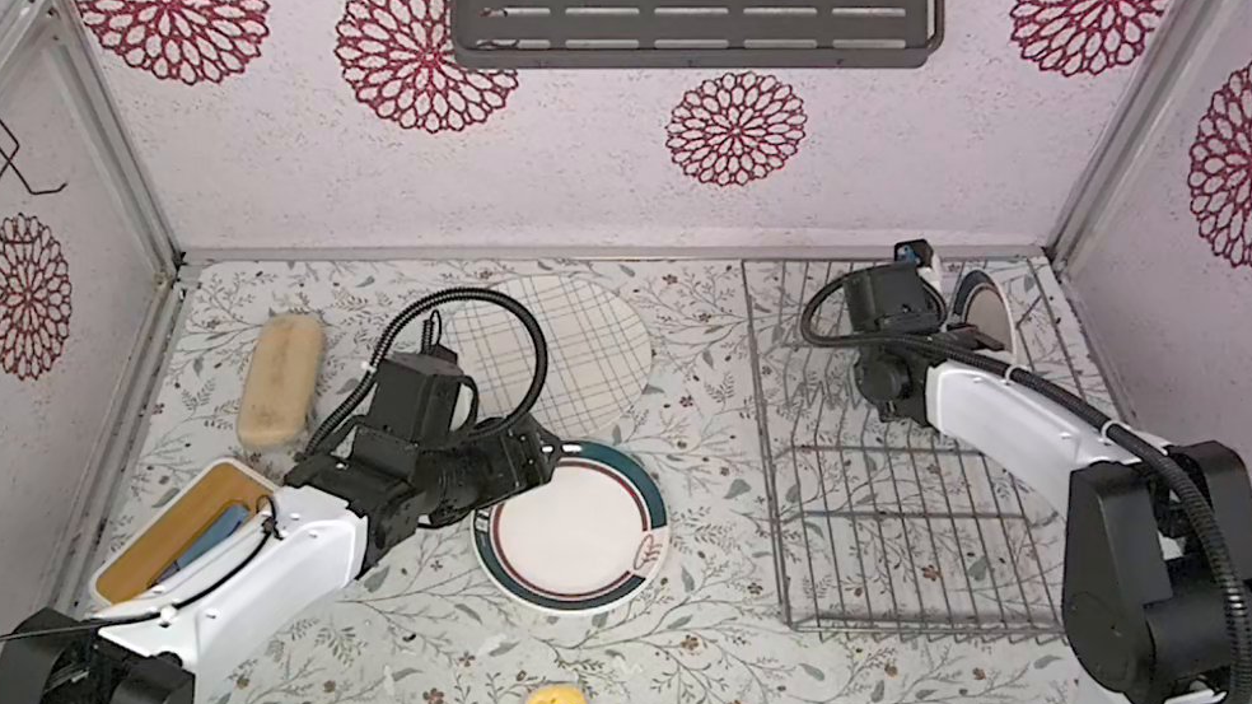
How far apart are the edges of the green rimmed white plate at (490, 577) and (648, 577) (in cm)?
15.5
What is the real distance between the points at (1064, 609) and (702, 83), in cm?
72.2
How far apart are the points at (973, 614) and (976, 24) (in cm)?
62.4
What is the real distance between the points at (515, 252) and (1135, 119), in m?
0.762
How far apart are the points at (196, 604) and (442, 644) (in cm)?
44.3
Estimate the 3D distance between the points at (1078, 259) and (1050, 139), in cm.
19.5
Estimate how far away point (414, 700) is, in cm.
88.0
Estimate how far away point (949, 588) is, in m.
0.944
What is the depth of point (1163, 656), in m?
0.512
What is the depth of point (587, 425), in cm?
106.2
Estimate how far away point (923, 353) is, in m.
0.715
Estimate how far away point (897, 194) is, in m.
1.227
